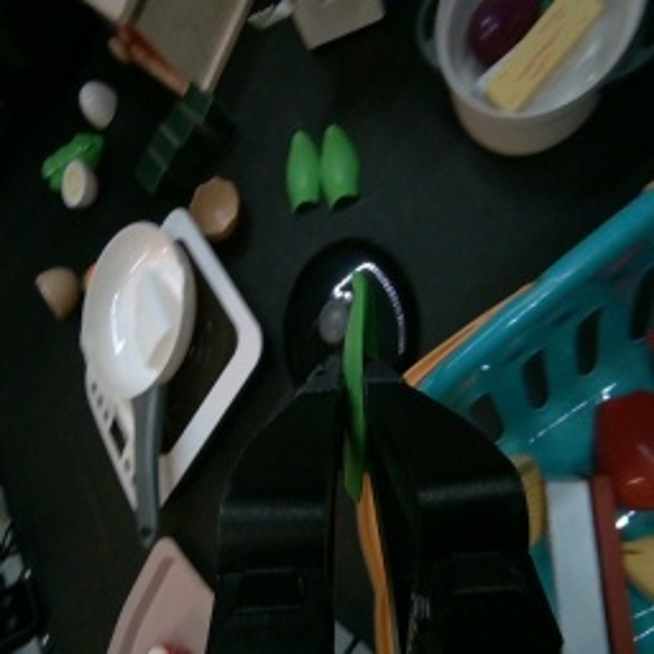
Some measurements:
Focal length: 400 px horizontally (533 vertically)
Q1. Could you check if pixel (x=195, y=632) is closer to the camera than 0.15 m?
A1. No.

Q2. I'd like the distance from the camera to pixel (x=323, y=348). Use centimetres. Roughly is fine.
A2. 33 cm.

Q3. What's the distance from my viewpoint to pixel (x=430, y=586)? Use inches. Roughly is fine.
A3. 3 in.

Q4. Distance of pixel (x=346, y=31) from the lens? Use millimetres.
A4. 381 mm.

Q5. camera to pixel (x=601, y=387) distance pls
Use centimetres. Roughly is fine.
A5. 24 cm.

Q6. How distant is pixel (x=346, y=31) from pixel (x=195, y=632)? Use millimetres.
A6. 434 mm.

